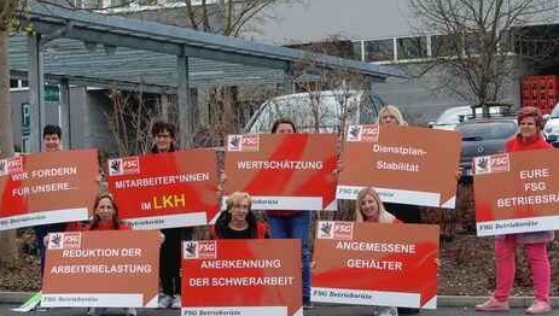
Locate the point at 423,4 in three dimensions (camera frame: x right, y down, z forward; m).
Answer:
(4.69, -5.02, 40.04)

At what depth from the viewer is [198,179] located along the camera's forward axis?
487 inches

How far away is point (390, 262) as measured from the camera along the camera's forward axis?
11064mm

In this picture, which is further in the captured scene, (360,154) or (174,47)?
(174,47)

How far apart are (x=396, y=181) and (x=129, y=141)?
5.70 metres

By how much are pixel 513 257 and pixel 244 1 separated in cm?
2583

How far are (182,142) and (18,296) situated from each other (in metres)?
3.38

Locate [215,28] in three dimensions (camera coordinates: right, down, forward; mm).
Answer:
(-2260, -4582, 43153)

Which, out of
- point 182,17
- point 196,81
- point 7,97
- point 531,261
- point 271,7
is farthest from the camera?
point 271,7

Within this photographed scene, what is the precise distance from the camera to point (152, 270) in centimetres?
1146

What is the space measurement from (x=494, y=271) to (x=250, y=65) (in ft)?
41.0

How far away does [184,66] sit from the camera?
22.4 meters

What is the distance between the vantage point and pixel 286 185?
12.0m

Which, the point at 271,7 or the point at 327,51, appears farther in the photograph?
the point at 271,7

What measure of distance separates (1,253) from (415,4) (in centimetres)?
3024

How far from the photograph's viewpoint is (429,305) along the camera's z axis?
11081 mm

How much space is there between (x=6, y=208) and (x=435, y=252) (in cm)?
443

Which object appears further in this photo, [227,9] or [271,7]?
[271,7]

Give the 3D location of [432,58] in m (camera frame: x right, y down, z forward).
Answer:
(4.73, -3.07, 37.79)

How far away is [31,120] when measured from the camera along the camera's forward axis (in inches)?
712

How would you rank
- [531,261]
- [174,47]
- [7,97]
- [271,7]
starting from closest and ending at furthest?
[531,261]
[7,97]
[174,47]
[271,7]

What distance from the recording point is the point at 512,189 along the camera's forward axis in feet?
37.3

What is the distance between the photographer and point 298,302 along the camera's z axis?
1112 cm
